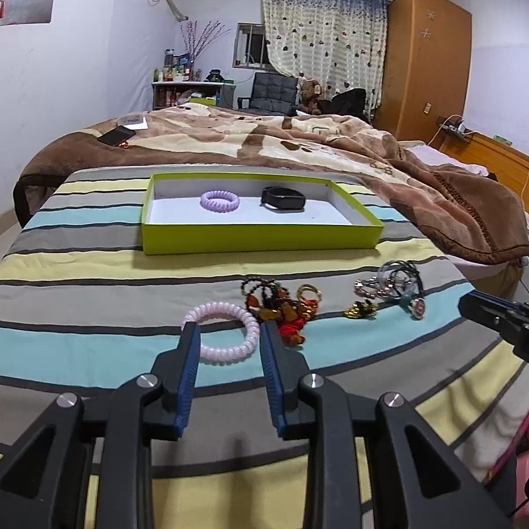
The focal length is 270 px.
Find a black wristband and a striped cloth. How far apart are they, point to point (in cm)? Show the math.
Black wristband: at (283, 198), depth ≈ 34.7 cm
Striped cloth: at (91, 304), depth ≈ 19.7 cm
Gap in the image plane ≈ 21.8 cm
Depth gap = 34.7 − 19.7 = 15.0 cm
Total distance = √(gap in the image plane² + depth gap²) = √(21.8² + 15.0²) = 26.5 cm
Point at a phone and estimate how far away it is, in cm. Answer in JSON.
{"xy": [118, 136], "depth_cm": 82.5}
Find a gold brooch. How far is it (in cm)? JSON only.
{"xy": [362, 309], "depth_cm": 20.9}
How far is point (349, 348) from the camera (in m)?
0.18
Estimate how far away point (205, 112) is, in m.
1.39
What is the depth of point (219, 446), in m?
0.12
